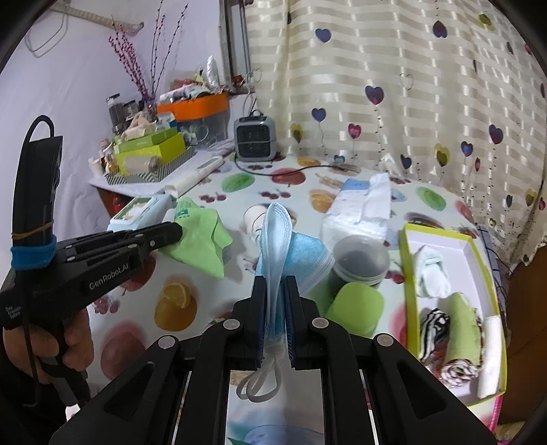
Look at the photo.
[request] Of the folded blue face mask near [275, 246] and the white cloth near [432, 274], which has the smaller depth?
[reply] the folded blue face mask
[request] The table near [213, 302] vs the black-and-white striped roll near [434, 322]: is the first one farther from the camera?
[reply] yes
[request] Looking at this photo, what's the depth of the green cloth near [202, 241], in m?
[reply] 0.208 m
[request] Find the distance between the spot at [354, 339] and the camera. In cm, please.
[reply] 7.0 cm
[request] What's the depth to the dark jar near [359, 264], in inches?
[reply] 8.3 in
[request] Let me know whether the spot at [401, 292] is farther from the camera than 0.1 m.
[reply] yes
